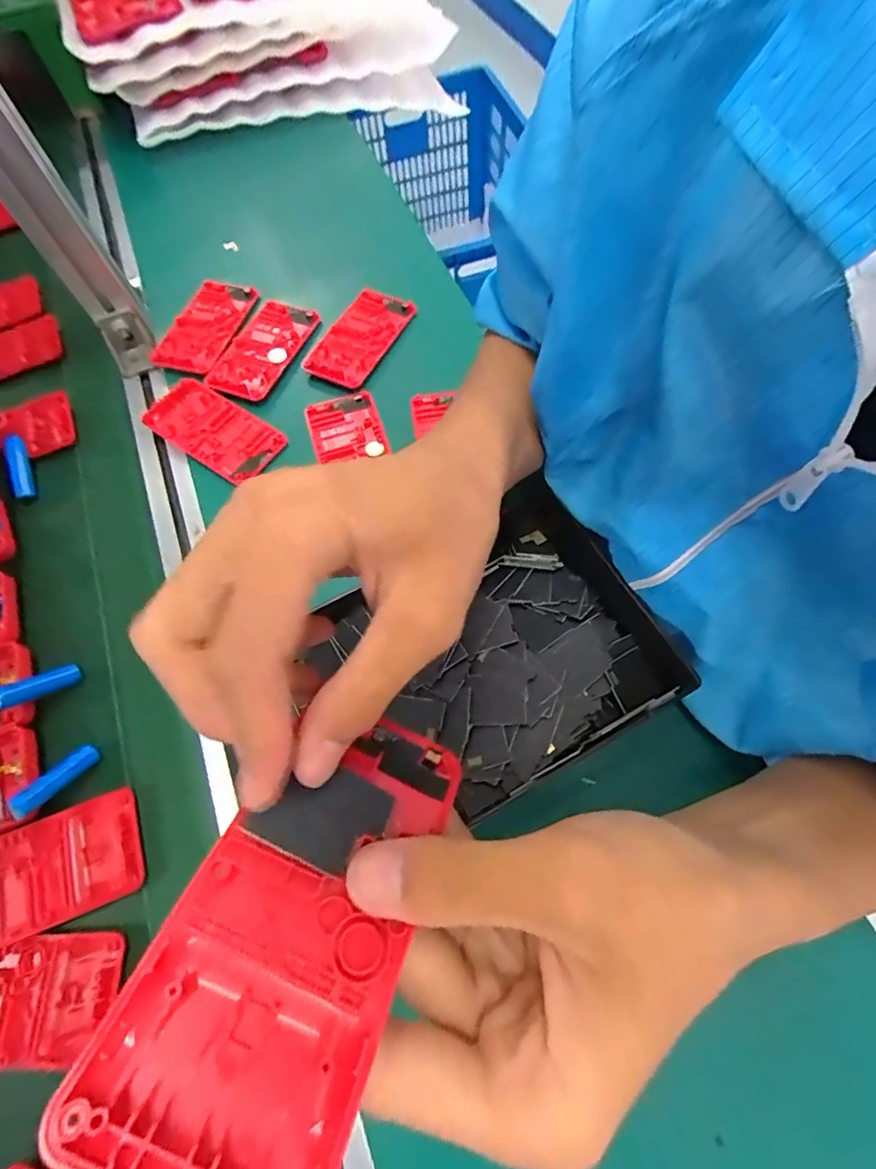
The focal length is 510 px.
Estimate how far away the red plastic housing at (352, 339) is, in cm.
48.2
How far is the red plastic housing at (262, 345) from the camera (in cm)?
47.8
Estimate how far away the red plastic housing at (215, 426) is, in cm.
44.5
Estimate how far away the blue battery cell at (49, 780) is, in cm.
32.4
